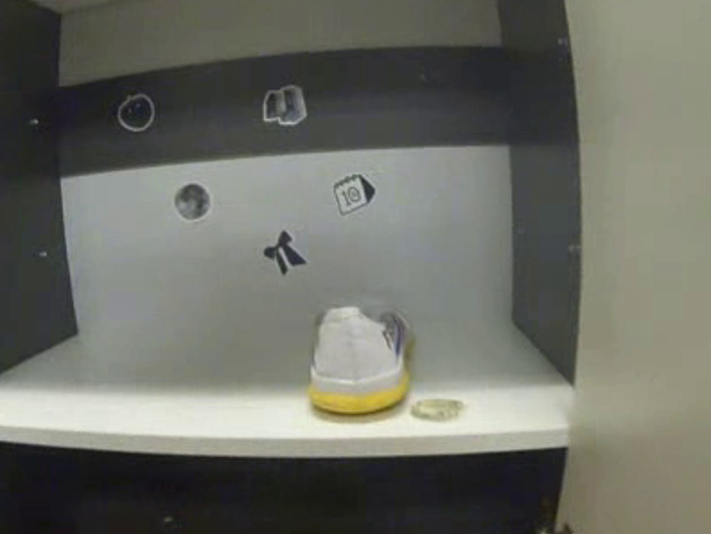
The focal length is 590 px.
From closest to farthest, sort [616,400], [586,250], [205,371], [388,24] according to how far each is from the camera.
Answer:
[616,400] < [586,250] < [205,371] < [388,24]

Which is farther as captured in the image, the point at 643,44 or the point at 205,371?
the point at 205,371

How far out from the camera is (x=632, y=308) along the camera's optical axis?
0.842 ft

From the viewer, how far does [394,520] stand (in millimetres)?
482

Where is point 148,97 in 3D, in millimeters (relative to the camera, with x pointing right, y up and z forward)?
(-221, 211, 566)

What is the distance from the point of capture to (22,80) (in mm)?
490

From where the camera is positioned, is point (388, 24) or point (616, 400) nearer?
point (616, 400)

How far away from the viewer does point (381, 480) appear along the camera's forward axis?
0.54 m

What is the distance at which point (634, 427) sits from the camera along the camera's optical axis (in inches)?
9.65

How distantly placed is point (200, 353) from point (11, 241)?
0.23 meters

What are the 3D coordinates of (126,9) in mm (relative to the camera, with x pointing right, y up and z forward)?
(-253, 337, 552)

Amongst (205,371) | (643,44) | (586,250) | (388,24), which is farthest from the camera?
(388,24)

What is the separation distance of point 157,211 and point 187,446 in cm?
34.4

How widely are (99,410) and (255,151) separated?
1.093 feet

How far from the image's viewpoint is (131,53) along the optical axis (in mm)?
559

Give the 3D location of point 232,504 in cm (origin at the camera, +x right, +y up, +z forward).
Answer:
(-12.2, -26.5, 51.2)

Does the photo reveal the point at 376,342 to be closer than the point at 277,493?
Yes

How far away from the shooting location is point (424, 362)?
45.6 cm

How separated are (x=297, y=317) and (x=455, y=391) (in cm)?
25.1

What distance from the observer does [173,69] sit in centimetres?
56.2

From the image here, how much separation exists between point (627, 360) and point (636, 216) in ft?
0.26

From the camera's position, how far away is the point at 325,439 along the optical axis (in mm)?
310

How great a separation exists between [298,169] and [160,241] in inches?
6.75
